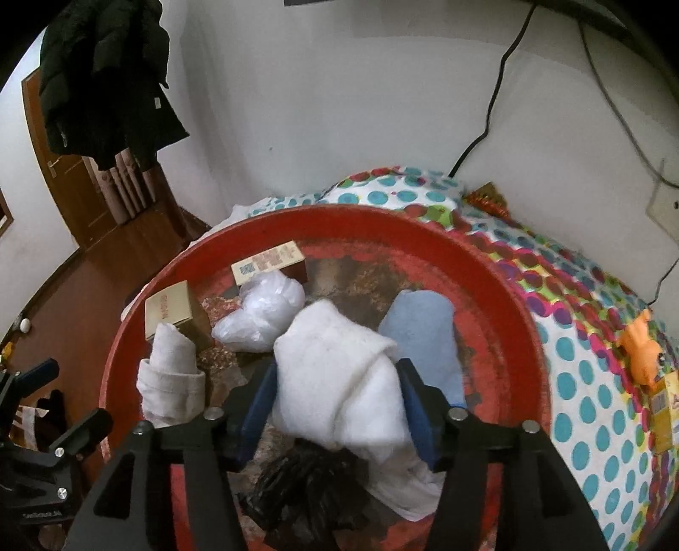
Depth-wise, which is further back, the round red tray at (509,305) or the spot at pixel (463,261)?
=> It's the spot at pixel (463,261).
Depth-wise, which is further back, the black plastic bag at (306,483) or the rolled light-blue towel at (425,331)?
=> It's the rolled light-blue towel.
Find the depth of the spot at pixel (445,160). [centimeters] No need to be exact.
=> Somewhere near 32 centimeters.
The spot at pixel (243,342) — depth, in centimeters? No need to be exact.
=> 17 centimeters, roughly.
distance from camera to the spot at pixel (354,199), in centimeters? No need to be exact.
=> 30 centimeters.
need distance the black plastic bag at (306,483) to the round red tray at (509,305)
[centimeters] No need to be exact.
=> Just about 18 centimeters.
